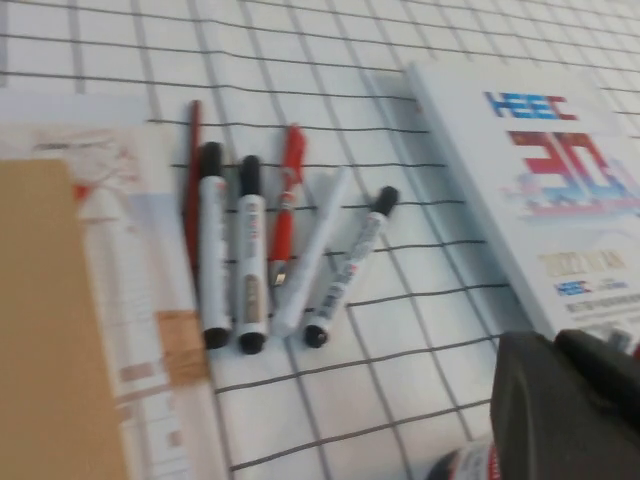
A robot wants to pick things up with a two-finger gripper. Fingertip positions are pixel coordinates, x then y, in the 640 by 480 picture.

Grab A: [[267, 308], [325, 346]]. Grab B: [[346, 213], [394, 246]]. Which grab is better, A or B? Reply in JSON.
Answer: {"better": "B", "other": "off_balance"}

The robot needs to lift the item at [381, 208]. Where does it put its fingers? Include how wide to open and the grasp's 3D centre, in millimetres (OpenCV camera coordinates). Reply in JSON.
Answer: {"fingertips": [[330, 249], [377, 277]], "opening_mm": 36, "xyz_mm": [26, 10, 396]}

